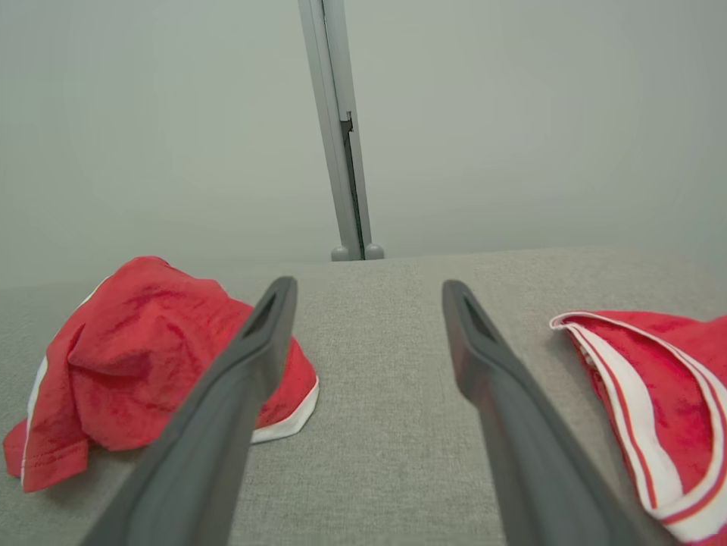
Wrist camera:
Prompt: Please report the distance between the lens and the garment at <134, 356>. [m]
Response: 0.225 metres

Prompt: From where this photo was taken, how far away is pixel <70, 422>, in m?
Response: 0.223 metres

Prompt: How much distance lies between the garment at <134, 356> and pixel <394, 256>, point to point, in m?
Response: 0.574 metres

